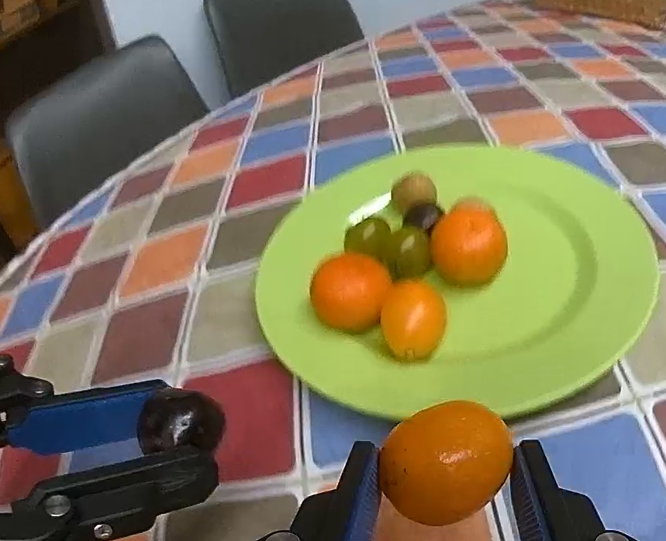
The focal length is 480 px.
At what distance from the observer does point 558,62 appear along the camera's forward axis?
1.650 feet

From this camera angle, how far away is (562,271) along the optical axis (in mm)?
236

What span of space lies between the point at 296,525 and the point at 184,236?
314 millimetres

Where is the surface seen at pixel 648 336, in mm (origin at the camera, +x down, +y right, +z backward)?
(30, 154, -197)

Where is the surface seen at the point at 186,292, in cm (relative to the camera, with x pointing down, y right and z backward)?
(1.3, -10.0, -31.4)

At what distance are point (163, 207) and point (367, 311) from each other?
0.277 meters

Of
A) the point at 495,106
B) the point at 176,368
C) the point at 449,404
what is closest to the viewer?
the point at 449,404

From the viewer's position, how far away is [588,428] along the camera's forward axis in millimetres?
173

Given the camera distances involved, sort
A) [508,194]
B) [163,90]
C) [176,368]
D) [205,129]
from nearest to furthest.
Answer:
[176,368] < [508,194] < [205,129] < [163,90]

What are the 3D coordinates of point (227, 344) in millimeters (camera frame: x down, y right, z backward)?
(40, -61, -265)

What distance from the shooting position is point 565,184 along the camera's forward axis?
277 mm

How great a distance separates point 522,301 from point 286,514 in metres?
0.154

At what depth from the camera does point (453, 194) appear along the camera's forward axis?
0.306 metres

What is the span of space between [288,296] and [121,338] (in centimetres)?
13.0

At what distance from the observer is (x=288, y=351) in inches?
8.78

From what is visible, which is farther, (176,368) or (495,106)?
(495,106)

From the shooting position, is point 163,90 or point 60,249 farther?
point 163,90

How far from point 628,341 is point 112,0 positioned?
1087mm

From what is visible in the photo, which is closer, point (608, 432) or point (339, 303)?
point (608, 432)

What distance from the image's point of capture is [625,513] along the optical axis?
14.0 cm

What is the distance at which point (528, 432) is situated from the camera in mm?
180

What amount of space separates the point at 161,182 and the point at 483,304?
36.1cm

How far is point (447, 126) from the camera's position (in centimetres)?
40.4
